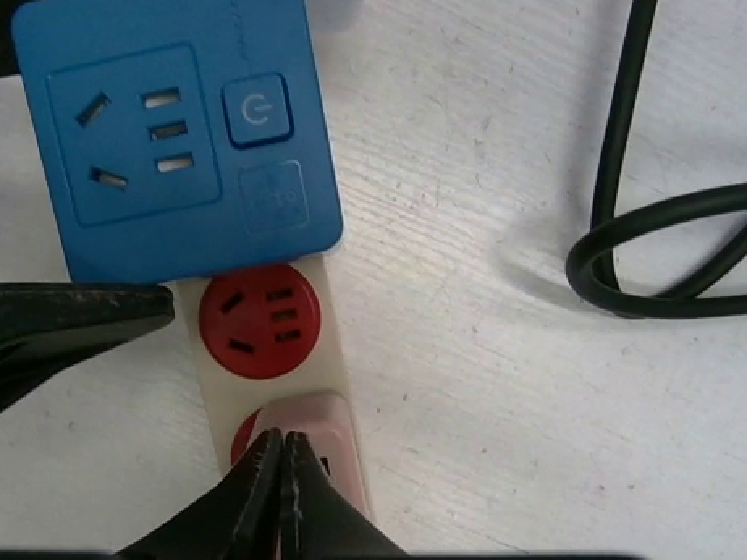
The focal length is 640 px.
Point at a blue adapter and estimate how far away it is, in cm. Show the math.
Position in the image: (173, 88)
Edges: (40, 151), (320, 100)
Size in pixels = sqrt((320 - 40)^2 + (151 - 100)^2) = 285 px
Actual size ≈ 5.8 cm
Distance = focal length * actual size / size in pixels = 640 * 5.8 / 285 = 13.0 cm
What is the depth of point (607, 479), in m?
0.229
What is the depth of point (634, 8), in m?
0.185
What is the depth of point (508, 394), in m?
0.225
